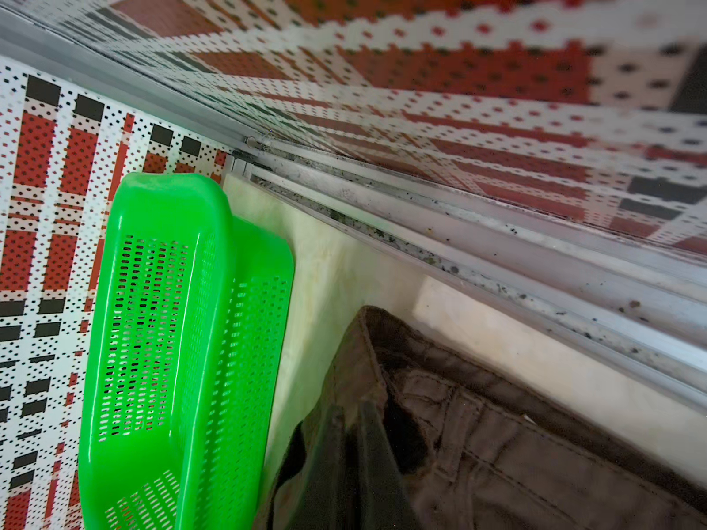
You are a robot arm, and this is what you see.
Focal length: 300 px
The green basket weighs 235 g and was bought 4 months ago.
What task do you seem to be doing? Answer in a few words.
Handling a brown garment
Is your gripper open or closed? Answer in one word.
Closed
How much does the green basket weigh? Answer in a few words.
235 g
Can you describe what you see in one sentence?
A bright green plastic basket with holes and a brown stitched garment lie on a pale surface beside a metal track, with red, white and black patterned panels around them.
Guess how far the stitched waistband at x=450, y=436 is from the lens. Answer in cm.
18.7 centimeters
